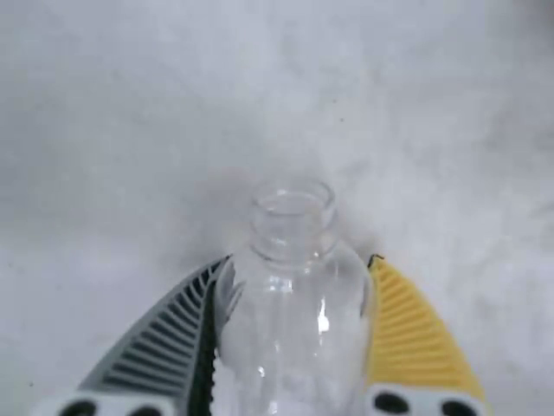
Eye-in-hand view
**Question:** How far from the camera would you say the spot at pixel (241, 26) is? A rough figure will do.
**Answer:** 10 cm.

**Question:** Could you check if the spot at pixel (230, 23) is closer to the camera than 7 cm? Answer yes or no.
**Answer:** No.

**Question:** Given the spot at pixel (156, 76) and the spot at pixel (8, 371), return the one farther from the camera.
**Answer:** The spot at pixel (8, 371).

**Question:** camera to the spot at pixel (41, 282) longer than camera to the spot at pixel (93, 78)? Answer yes or no.
**Answer:** Yes.

**Question:** What is the distance between the camera and the spot at pixel (485, 198)? A rough figure will do.
**Answer:** 12 cm.

**Question:** Distance between the spot at pixel (8, 371) and the spot at pixel (485, 198) please
A rough figure will do.
**Answer:** 19 cm.

